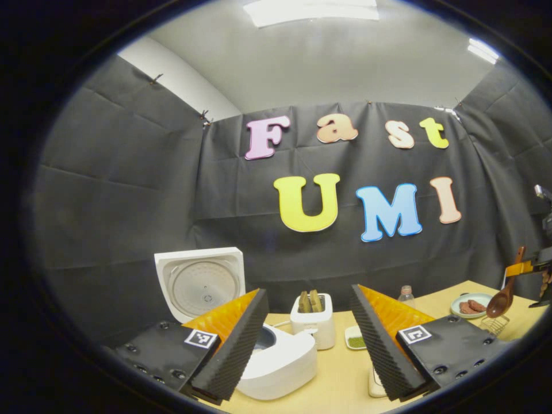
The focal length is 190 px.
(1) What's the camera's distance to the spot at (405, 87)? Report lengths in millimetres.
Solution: 1496 millimetres, roughly.
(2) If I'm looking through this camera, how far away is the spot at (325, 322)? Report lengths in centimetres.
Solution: Around 41.3 centimetres.
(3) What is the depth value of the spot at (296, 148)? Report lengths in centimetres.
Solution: It's about 103.0 centimetres away.
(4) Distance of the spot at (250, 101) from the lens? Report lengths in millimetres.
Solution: 2499 millimetres or so.
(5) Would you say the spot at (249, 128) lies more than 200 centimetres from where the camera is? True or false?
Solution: false
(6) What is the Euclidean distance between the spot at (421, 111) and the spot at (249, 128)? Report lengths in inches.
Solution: They're about 48.5 inches apart.
